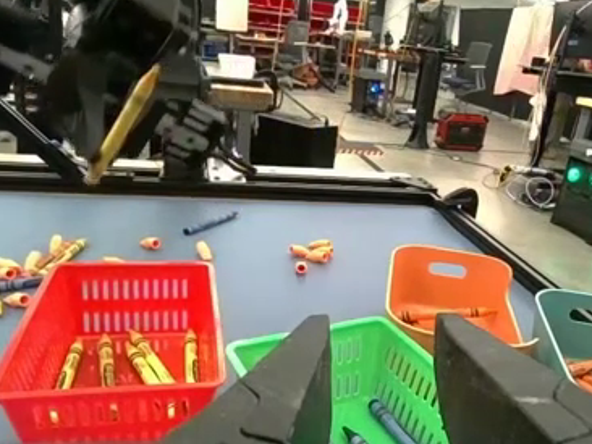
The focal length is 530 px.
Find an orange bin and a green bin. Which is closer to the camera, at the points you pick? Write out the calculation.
Orange bin: at (442, 278), depth ≈ 47.8 cm
Green bin: at (382, 365), depth ≈ 34.7 cm
Comparison: 34.7 < 47.8
Closer to the camera: green bin
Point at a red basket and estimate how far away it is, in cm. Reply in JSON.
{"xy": [151, 297], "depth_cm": 39.2}
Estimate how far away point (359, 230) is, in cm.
67.6
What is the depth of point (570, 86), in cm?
387.3
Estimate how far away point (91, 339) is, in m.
0.382
